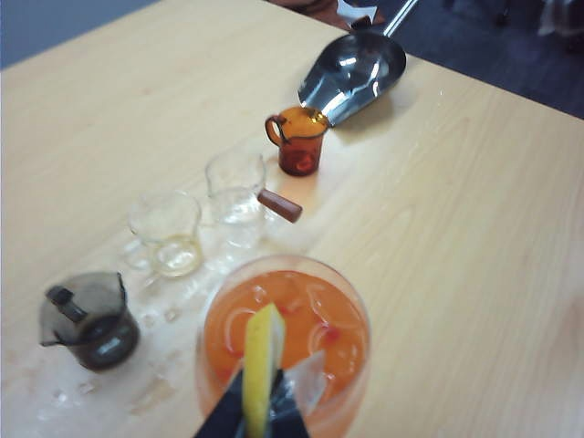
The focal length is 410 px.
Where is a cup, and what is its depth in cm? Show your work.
Pixel: (297, 130)
Edge pixels: (289, 107), (315, 171)
Span in the image = sqrt((315 - 289)**2 + (171 - 107)**2) = 69 px
Real span ~ 7.8 cm
Depth = focal length * real span / span in the image = 410 * 7.8 / 69 = 46.3 cm
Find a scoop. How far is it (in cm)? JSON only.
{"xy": [358, 67], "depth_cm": 61.1}
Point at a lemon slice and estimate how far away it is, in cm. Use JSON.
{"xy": [266, 328], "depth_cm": 9.7}
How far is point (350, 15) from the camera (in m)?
2.397
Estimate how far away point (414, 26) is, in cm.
242.6
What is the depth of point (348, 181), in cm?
49.3
